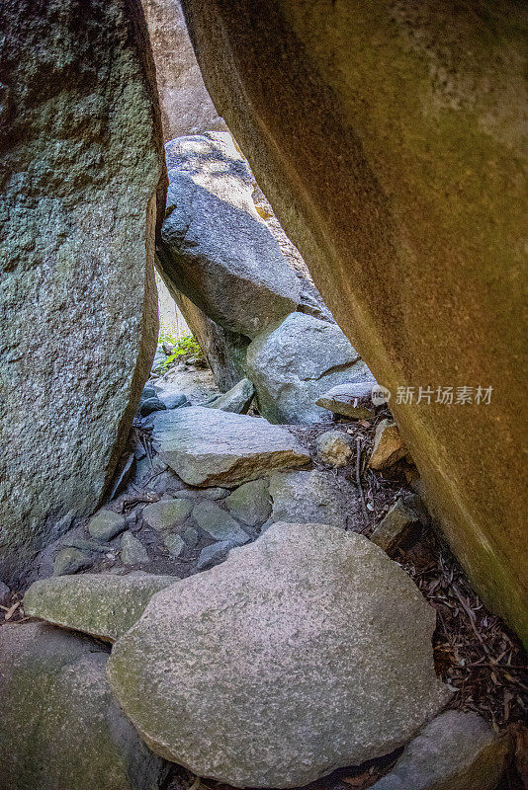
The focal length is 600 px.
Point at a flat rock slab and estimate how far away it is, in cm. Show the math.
Position in the image: (224, 445)
Edge pixels: (153, 435), (309, 457)
Apparent size = sqrt((309 - 153)^2 + (457 - 435)^2) = 158 px
Real size: about 73.6 cm
Depth = focal length * real size / apparent size = 600 * 73.6 / 158 = 279.5 cm
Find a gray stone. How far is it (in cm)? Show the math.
Position in the image: (220, 237)
Edge pixels: (185, 138), (256, 334)
Apparent size = sqrt((256 - 185)^2 + (334 - 138)^2) = 208 px
Real size: about 145.2 cm
Depth = focal length * real size / apparent size = 600 * 145.2 / 208 = 418.8 cm
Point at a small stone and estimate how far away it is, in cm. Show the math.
Position in the image: (95, 601)
Edge pixels: (24, 607), (178, 580)
Apparent size = sqrt((178 - 24)^2 + (607 - 580)^2) = 156 px
Real size: about 53.9 cm
Depth = focal length * real size / apparent size = 600 * 53.9 / 156 = 207.3 cm
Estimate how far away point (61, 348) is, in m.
2.428
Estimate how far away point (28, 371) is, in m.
2.368
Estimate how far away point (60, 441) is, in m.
2.430
